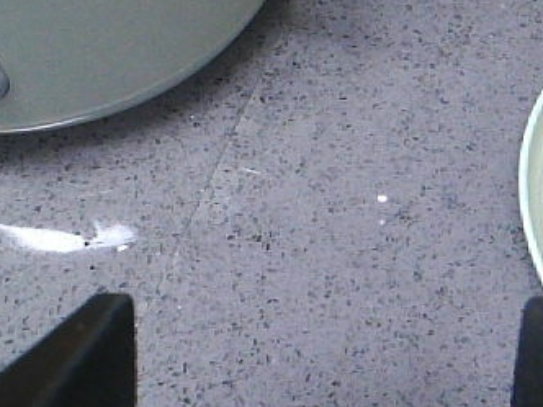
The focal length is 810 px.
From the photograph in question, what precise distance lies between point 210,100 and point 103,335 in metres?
0.272

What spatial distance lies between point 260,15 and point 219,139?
69 millimetres

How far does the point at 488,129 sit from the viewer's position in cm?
36.3

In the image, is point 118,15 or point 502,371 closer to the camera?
point 118,15

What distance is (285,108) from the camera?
0.367m

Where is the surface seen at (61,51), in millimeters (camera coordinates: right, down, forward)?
(-72, -53, 283)

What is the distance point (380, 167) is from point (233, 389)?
114mm

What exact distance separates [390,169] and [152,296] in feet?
0.377

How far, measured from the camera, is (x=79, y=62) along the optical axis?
0.292 meters

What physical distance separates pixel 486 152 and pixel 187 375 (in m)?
0.161

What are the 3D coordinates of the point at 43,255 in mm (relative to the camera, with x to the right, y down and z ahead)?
(-92, 21, 341)

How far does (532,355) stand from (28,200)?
0.275 metres

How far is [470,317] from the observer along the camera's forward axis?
331 mm

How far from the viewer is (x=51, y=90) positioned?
0.300 metres

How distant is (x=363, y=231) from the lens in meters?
0.345

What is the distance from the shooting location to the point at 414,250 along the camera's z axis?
342mm

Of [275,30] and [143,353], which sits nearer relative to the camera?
[143,353]

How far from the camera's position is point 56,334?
4.11 inches

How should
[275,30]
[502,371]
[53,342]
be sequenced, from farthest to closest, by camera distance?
[275,30]
[502,371]
[53,342]

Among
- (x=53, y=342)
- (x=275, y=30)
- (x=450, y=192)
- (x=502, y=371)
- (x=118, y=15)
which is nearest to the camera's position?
(x=53, y=342)

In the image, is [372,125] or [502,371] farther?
[372,125]

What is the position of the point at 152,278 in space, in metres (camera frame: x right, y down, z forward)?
(-0.048, 0.031, 0.337)

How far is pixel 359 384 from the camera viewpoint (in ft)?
1.056
